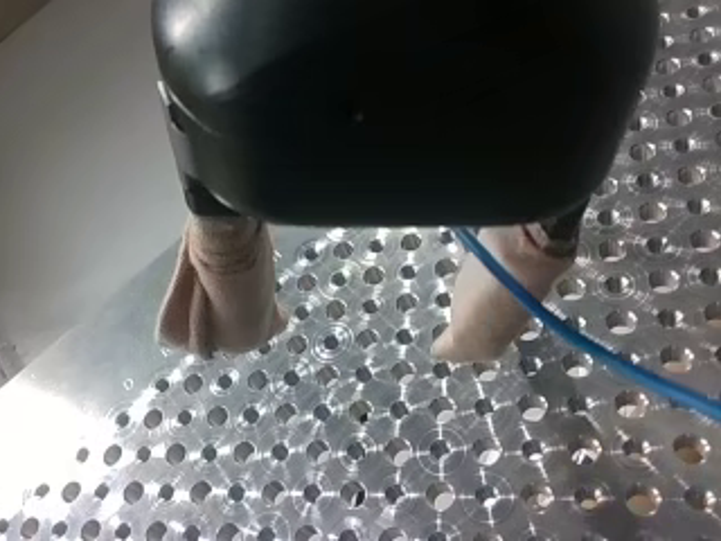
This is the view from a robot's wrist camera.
Estimate the distance between the camera and the spot at x=84, y=95. Answer in centimetres. Digits only.
174.9
What's the as-the-crow-flies distance from the spot at x=88, y=499 to the spot at x=84, y=95 (centimetres)? Digits only.
170.3
Can you tell me whether the spot at x=32, y=41 or the spot at x=111, y=440 is closer to the camera?
spot at x=111, y=440
